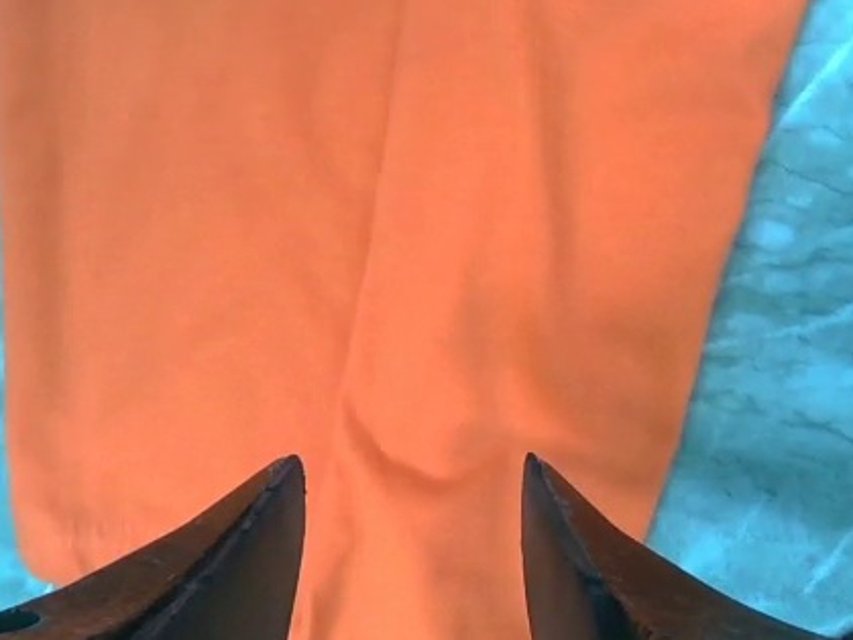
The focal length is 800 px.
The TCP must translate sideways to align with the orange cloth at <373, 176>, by 12 millimeters left.
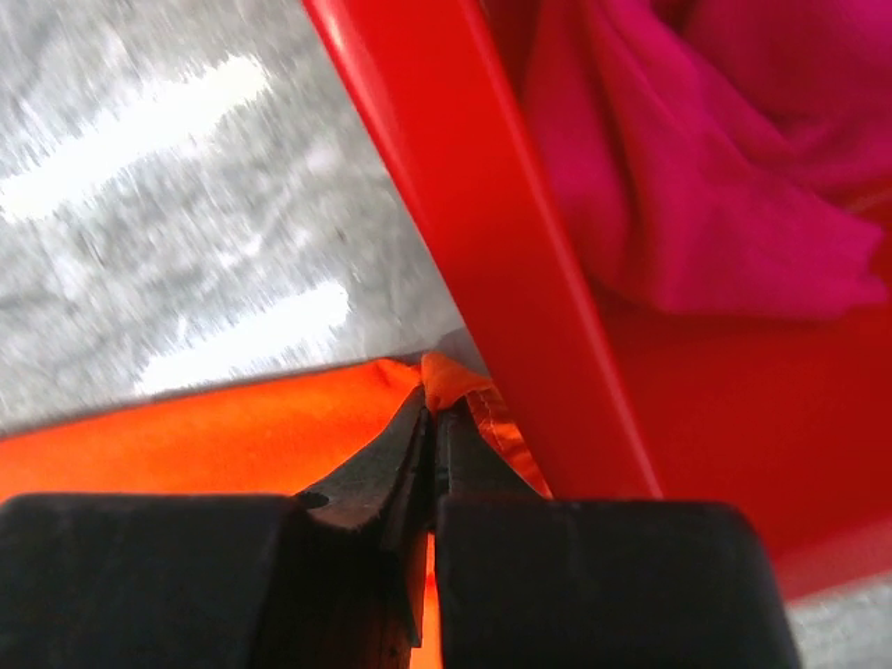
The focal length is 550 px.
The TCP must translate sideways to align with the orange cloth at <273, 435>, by 46 millimeters left.
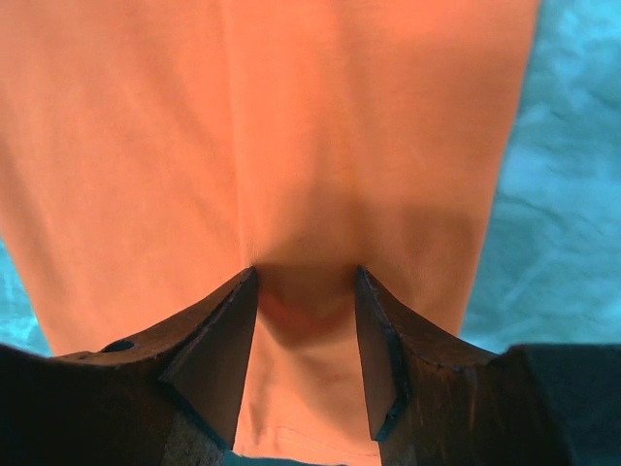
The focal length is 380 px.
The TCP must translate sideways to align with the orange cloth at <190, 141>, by 41 millimeters left.
